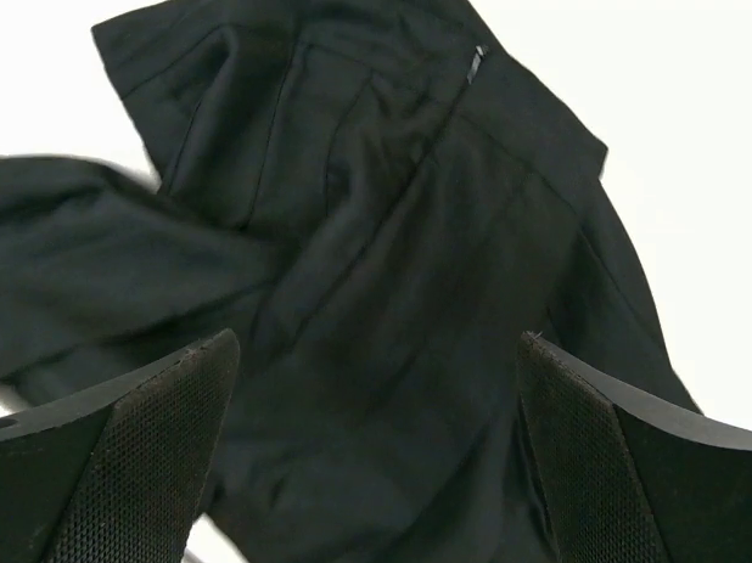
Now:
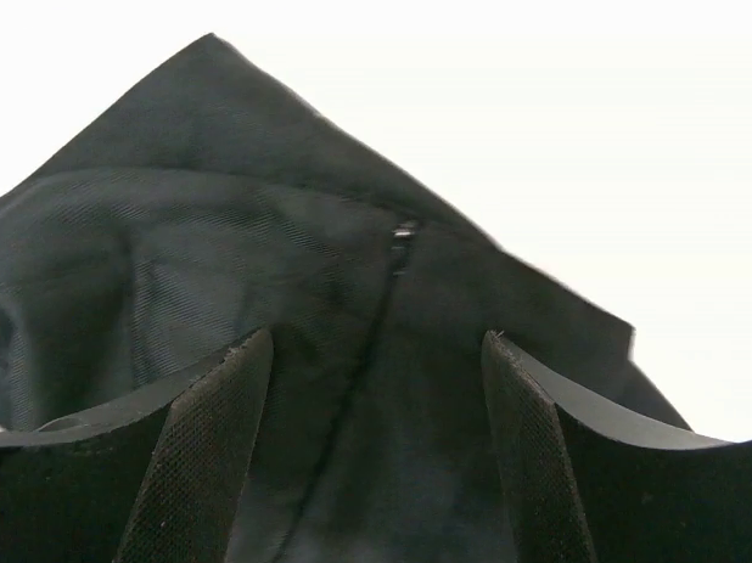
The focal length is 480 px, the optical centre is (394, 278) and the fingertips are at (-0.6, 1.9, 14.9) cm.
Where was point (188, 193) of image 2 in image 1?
[350, 0]
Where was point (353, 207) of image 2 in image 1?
[451, 29]
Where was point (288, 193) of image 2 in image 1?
[414, 12]
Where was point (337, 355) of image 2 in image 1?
[419, 129]
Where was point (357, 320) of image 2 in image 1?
[437, 106]
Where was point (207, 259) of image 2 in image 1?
[348, 50]
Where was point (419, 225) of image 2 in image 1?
[489, 50]
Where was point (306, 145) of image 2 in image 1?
out of view
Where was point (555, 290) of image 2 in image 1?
[563, 111]
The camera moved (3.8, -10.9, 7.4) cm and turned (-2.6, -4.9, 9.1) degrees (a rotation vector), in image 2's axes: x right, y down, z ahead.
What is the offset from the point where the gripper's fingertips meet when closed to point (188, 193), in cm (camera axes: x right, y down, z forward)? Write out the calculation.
In image 1: (350, 0)
Lens distortion: small
Corrected for the turn = (350, 0) rotated by (2.6, 4.9, -9.1) degrees = (344, -20)
Shift in y = -20 - 193 = -213 px
Pixels from centre = -20 - 278 = -298 px
Depth = (focal length × move down - pixels from centre × move ahead) / shift = (480 × (-10.9) - (-298) × 7.4) / (-213) = (-5232 - (-2205.2)) / (-213) = -3026.8 / (-213) = 14.2 cm
Right of the camera = (x - centre x) × depth / focal length = (188 - 394) × 14.2 / 480 = -6.1 cm
Down from the camera = (y - centre y) × depth / focal length = (193 - 278) × 14.2 / 480 = -2.5 cm
Offset = (right, down, depth) - fingertips = (-6.1, -2.5, 14.2) - (-0.6, 1.9, 14.9) = (-5.5, -4.4, -0.7) cm
Would the fingertips close on that exact spot? no
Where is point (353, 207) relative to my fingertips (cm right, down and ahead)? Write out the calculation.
In image 1: (451, 29)
Lens distortion: small
Corrected for the turn = (451, 29) rotated by (2.6, 4.9, -9.1) degrees = (451, -12)
Shift in y = -12 - 207 = -219 px
Pixels from centre = -12 - 278 = -290 px
Depth = (focal length × move down - pixels from centre × move ahead) / shift = (480 × (-10.9) - (-290) × 7.4) / (-219) = (-5232 - (-2146)) / (-219) = -3086 / (-219) = 14.1 cm
Right of the camera = (x - centre x) × depth / focal length = (353 - 394) × 14.1 / 480 = -1.2 cm
Down from the camera = (y - centre y) × depth / focal length = (207 - 278) × 14.1 / 480 = -2.1 cm
Offset = (right, down, depth) - fingertips = (-1.2, -2.1, 14.1) - (-0.6, 1.9, 14.9) = (-0.6, -4.0, -0.8) cm
Would the fingertips close on that exact spot? no
